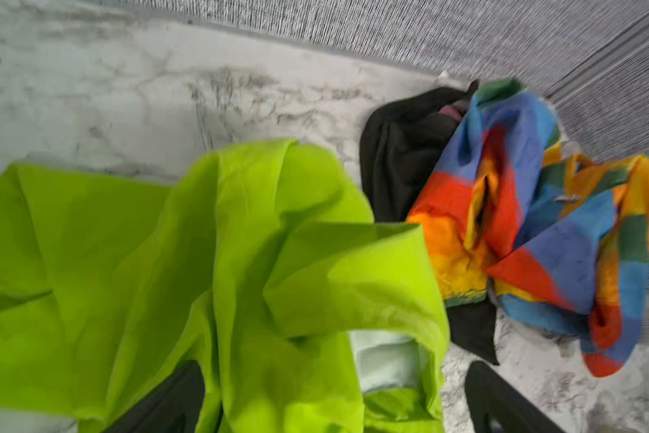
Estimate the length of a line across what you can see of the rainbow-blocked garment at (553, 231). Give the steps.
Actual span ≈ 24.3 cm
Endpoints: (435, 167), (646, 283)
Apparent span = √((646 − 435)² + (283 − 167)²) = 241 px
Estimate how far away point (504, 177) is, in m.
0.302
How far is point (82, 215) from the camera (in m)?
0.220
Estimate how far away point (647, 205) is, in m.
0.321
